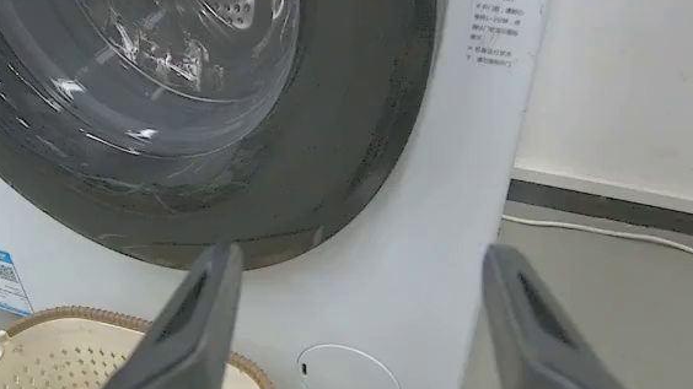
i need the depth for point [342, 303]
Roughly is fine. Say it as you would aloud.

twenty-two inches

What depth would a depth sensor at the camera report for point [112, 167]? Roughly is fine. Say it as you would aloud.

twenty-one inches

The door at pixel [361, 38] vs point [374, 261]: is the first one nearer the camera? Reply YES or NO.

YES

Is point [677, 95] less than 14 inches out from the lens? Reply YES or NO.

NO

Does point [74, 141] lie farther from the camera than point [461, 122]? Reply YES or NO.

YES

Check whether the distance from the camera to point [559, 246] is below 20 inches. Reply YES or NO.

NO

I'd like to know the distance between point [374, 261] and the door at pixel [361, 38]. Roughly is fine. Say it as you would aloud.

eight inches

